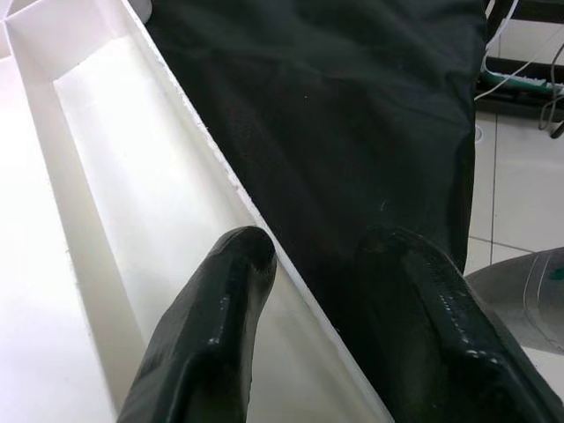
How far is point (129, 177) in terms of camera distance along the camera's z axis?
0.163 metres

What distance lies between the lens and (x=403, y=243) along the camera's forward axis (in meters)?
0.078

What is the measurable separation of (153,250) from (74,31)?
0.138 meters

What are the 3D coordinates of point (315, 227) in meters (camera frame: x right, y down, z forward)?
(0.011, 0.007, 0.136)

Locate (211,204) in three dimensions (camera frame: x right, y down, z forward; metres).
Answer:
(-0.032, -0.003, 0.150)

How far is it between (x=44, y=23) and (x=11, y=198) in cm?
9.4

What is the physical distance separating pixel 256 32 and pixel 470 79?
113 millimetres

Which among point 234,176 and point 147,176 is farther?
point 147,176

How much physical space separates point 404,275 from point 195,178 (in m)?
0.110

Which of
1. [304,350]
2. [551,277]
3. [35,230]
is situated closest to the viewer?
[304,350]

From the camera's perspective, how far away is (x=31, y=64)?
188 mm

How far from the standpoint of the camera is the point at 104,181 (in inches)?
6.45

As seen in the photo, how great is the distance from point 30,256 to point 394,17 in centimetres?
21.1

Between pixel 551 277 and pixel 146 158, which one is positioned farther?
pixel 551 277

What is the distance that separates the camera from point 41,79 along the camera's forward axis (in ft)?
0.625

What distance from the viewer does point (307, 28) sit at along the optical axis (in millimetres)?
196

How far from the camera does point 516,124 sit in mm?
995

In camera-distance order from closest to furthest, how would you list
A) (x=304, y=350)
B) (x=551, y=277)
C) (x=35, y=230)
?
(x=304, y=350)
(x=35, y=230)
(x=551, y=277)

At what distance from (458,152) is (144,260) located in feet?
0.446

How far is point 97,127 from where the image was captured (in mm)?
181

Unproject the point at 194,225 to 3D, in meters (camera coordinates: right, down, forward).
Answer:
(-0.038, 0.006, 0.147)

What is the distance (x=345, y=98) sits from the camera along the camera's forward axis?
0.549 ft

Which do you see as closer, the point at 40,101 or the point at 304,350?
the point at 304,350
